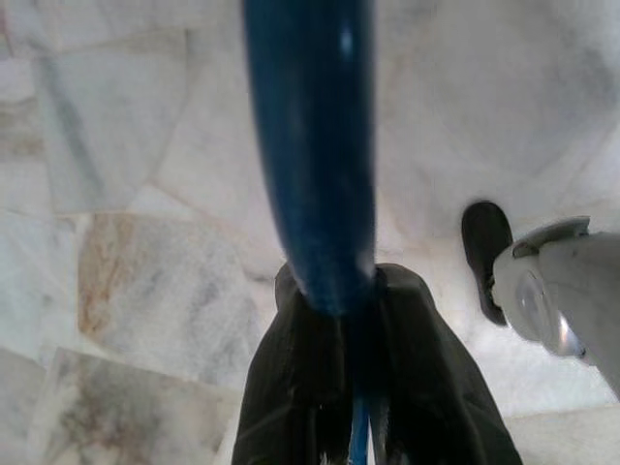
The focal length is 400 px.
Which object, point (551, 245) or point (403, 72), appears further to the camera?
point (403, 72)

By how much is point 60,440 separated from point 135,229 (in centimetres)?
56.4

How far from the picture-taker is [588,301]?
0.730ft

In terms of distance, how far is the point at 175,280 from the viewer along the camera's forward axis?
785 mm

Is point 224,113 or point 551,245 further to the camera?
point 224,113

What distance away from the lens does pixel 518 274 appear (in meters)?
0.320

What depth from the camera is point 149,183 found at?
2.531ft

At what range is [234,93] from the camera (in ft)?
2.292

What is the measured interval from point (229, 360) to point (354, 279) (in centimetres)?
77.5

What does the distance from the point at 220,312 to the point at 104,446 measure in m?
0.462

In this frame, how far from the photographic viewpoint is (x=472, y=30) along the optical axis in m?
0.590

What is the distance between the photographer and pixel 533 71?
578 mm

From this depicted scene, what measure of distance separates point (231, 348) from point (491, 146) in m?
0.594

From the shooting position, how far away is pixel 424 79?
61.4 centimetres

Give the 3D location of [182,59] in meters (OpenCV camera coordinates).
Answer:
(-0.239, -0.322, 0.722)

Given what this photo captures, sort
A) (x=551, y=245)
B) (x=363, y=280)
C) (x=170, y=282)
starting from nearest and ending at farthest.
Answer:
(x=363, y=280) < (x=551, y=245) < (x=170, y=282)

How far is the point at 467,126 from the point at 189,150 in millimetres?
490

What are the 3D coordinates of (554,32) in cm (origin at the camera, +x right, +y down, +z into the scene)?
(35.4, -29.4, 56.7)

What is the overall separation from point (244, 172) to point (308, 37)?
66.2 cm

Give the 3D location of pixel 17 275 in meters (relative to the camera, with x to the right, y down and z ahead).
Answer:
(-0.671, 0.095, 0.893)

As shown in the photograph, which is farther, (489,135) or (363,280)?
(489,135)

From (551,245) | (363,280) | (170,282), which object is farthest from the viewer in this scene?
(170,282)

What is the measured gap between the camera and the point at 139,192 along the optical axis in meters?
0.780
